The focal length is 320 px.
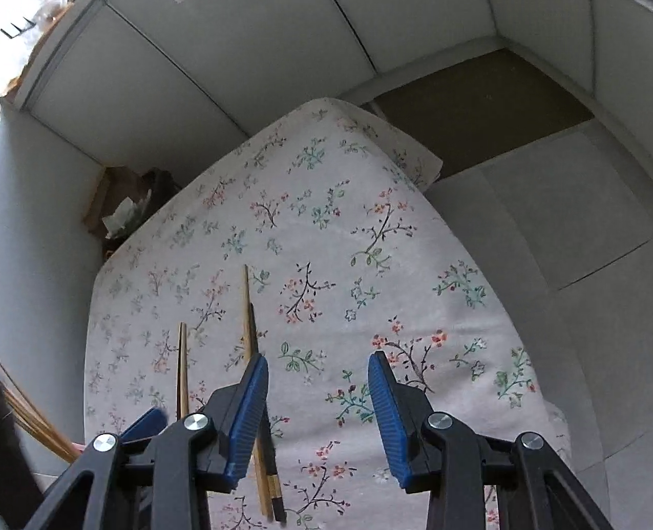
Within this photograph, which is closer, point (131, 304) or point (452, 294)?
point (452, 294)

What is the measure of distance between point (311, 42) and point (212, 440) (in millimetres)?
832

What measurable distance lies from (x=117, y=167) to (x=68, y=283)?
31.6cm

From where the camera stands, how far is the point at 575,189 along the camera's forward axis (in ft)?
1.544

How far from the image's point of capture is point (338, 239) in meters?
0.281

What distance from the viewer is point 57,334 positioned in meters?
0.495

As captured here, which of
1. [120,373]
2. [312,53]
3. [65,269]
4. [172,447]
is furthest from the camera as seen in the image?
[312,53]

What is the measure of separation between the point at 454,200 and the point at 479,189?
60mm

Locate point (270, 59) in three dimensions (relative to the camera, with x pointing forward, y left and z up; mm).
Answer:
(664, 135, 519)

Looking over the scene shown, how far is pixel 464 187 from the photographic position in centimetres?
59.5

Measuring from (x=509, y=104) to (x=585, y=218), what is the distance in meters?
0.357

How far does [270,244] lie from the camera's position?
319 mm

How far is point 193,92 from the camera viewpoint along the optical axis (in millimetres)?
685

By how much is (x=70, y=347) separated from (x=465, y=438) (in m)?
0.769

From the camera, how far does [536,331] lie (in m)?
0.429

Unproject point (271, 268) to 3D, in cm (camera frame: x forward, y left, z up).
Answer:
(30.5, 5.3, -0.4)

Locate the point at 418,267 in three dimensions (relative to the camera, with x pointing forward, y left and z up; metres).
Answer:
(0.231, -0.069, -0.001)

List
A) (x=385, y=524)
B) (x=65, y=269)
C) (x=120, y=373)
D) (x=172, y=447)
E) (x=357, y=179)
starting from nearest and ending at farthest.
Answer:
1. (x=172, y=447)
2. (x=385, y=524)
3. (x=357, y=179)
4. (x=120, y=373)
5. (x=65, y=269)

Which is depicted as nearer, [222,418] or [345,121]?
[222,418]

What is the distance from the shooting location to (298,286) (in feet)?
0.919

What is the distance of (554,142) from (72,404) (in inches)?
46.82

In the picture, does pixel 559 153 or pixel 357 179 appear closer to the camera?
pixel 357 179

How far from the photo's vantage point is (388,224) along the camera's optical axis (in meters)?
0.259
